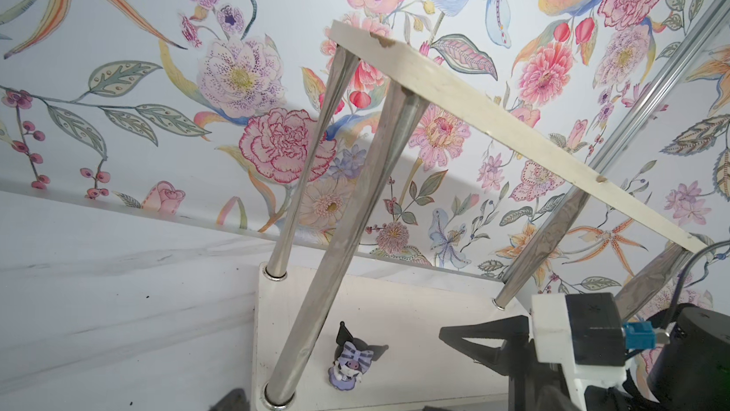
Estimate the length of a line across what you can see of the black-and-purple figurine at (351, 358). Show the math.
Actual size ≈ 5.8 cm
Edges: (336, 388), (361, 340)
Size in pixels = √((361 - 336)² + (388 - 340)²) = 54 px
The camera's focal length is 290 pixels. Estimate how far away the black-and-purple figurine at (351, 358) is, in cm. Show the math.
Distance from the camera = focal length × actual size / size in pixels = 290 × 5.8 / 54 = 31.1 cm
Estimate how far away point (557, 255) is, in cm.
87.4
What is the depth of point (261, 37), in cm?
42.7
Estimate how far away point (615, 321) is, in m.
0.17
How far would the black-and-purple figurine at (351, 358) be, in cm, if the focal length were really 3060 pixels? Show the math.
Distance from the camera = focal length × actual size / size in pixels = 3060 × 5.8 / 54 = 328.7 cm
